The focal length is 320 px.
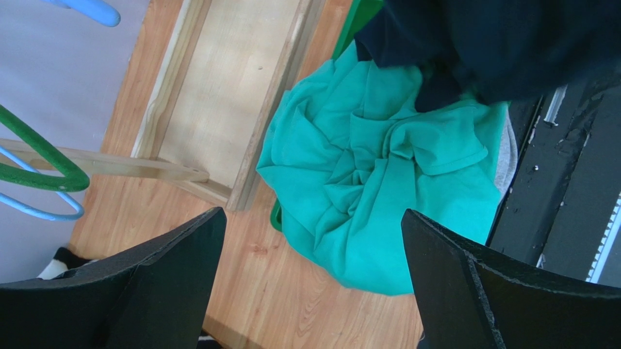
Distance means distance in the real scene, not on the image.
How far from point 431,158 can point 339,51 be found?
24.2cm

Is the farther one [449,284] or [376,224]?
[376,224]

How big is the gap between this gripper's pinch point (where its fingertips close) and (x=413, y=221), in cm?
4.5

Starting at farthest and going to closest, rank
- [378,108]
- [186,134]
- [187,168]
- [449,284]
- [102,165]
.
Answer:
[186,134] > [187,168] > [102,165] > [378,108] > [449,284]

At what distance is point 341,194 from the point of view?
0.326 meters

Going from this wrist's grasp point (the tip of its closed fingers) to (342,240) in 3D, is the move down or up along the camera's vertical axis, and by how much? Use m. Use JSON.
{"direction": "down", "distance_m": 0.044}

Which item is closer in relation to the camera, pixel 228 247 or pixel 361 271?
pixel 361 271

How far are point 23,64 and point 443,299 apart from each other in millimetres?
680

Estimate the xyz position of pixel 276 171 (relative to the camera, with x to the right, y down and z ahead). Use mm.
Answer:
(-45, -7, 371)

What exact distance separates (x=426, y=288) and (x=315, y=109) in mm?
295

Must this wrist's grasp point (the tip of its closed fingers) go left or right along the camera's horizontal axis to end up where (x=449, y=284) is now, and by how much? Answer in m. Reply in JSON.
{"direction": "right", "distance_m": 0.043}

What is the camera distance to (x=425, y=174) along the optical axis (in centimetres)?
31.3

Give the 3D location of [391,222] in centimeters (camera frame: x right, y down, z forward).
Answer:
(7.2, 4.2, 29.5)

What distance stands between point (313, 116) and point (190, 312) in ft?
0.982

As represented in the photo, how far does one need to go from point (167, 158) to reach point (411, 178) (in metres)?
0.478

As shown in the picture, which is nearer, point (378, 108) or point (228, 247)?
point (378, 108)

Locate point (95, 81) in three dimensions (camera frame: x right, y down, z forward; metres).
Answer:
(-0.428, -0.188, 0.607)

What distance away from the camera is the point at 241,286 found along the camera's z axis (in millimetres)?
545

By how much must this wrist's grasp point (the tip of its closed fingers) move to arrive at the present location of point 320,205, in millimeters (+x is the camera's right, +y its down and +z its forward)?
(7, 12, 198)

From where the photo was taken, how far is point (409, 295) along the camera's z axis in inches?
18.34

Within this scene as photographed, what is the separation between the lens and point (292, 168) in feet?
1.185

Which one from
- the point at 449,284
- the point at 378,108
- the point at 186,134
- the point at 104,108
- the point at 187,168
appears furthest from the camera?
the point at 104,108

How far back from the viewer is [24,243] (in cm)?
58.7

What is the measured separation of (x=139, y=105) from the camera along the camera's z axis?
63.8 cm

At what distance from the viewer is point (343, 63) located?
385 mm

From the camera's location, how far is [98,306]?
0.205ft

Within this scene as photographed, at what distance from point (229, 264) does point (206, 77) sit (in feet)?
1.136
